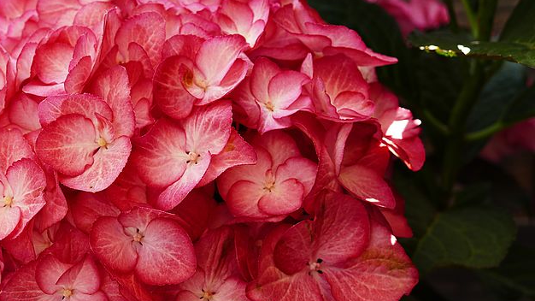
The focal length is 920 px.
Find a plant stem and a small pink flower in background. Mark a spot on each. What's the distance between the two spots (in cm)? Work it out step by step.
Plant stem: at (460, 126), depth ~ 37.9 cm
Small pink flower in background: at (409, 7), depth ~ 44.1 cm
Difference across the image ~ 6.0 cm
Depth difference = 44.1 - 37.9 = 6.2 cm
Distance = sqrt(difference across the image**2 + depth difference**2) = sqrt(6.0**2 + 6.2**2) = 8.6 cm
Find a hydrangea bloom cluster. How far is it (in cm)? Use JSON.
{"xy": [126, 159], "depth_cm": 26.7}
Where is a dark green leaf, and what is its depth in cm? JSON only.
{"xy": [371, 35], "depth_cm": 36.8}
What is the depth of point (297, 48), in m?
0.30
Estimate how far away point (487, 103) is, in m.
0.41
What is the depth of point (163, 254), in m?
0.27
